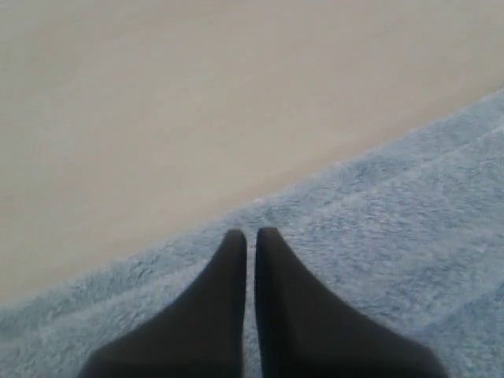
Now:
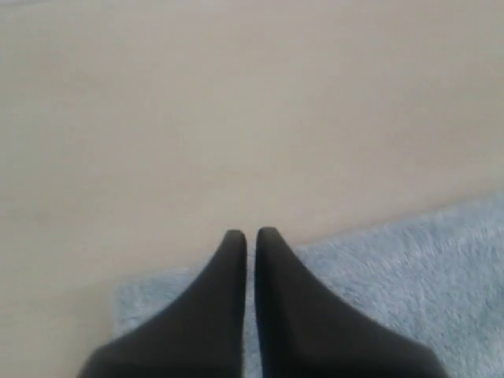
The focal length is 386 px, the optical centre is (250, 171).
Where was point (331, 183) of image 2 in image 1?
[144, 166]
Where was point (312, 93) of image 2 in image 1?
[112, 75]
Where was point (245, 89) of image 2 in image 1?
[36, 89]
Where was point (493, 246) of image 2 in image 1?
[324, 185]
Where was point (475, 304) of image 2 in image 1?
[314, 253]
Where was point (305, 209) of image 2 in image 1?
[119, 204]
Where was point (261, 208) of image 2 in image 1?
[66, 217]
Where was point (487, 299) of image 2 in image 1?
[327, 243]
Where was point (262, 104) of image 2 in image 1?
[58, 100]
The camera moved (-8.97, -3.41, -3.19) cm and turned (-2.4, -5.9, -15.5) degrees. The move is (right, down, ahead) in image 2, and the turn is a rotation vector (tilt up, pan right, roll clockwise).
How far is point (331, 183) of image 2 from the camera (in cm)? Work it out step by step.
Match in image 1: (144, 166)
Lens distortion: small
Corrected for the turn = (144, 166) rotated by (2.4, 5.9, 15.5) degrees = (192, 128)
Disparity in x = 192 - 331 = -139 px
Pixels from centre = 192 - 250 = -58 px
Depth = (focal length * move right - pixels from centre * move ahead) / disparity = (386 * (-8.97) - (-58) * (-3.19)) / (-139) = (-3462.42 - 185.02) / (-139) = -3647.44 / (-139) = 26.2 cm
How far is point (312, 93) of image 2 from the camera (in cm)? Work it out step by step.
Match in image 1: (112, 75)
Lens distortion: small
Corrected for the turn = (112, 75) rotated by (2.4, 5.9, 15.5) degrees = (185, 33)
Disparity in x = 185 - 312 = -127 px
Pixels from centre = 185 - 250 = -65 px
Depth = (focal length * move right - pixels from centre * move ahead) / disparity = (386 * (-8.97) - (-65) * (-3.19)) / (-127) = (-3462.42 - 207.35) / (-127) = -3669.77 / (-127) = 28.9 cm
